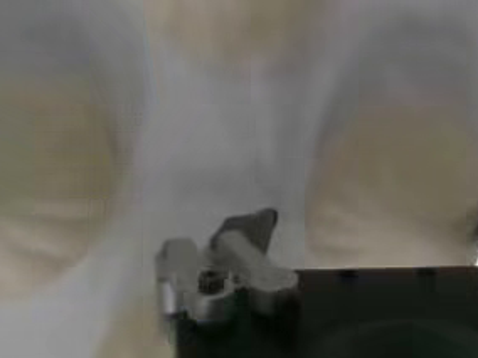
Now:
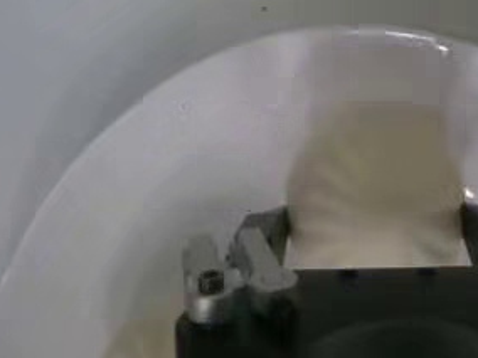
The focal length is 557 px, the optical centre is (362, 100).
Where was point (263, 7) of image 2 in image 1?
out of view
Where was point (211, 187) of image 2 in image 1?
out of view
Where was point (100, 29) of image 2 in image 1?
out of view
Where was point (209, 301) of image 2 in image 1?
on the gripper
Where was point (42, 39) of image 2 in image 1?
out of view
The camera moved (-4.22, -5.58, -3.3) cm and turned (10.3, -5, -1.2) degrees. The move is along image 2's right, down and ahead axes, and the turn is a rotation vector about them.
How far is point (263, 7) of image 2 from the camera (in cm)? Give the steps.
In image 1: out of view, so can't triangulate
Depth ≈ 27.3 cm
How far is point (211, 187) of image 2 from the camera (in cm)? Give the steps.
In image 1: out of view, so can't triangulate
Depth ≈ 25.5 cm
